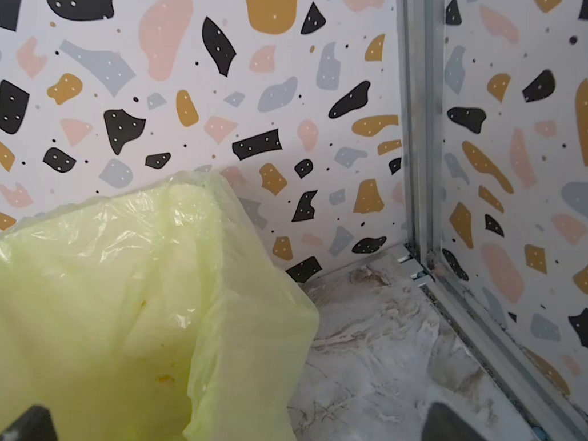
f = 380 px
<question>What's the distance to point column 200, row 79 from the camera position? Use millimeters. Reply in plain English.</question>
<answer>Looking through the camera, point column 200, row 79 is about 353 mm away.</answer>
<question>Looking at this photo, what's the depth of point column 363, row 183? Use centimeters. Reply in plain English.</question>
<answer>The depth of point column 363, row 183 is 48.9 cm.</answer>
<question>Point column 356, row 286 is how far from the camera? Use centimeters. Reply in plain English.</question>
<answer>In this image, the depth of point column 356, row 286 is roughly 50.4 cm.</answer>
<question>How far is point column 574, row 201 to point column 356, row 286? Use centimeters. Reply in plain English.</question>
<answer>Point column 574, row 201 and point column 356, row 286 sit about 23.8 cm from each other.</answer>
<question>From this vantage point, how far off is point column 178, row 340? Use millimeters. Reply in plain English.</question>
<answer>In camera coordinates, point column 178, row 340 has a depth of 358 mm.</answer>
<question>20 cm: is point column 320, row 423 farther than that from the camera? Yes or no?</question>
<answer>yes</answer>
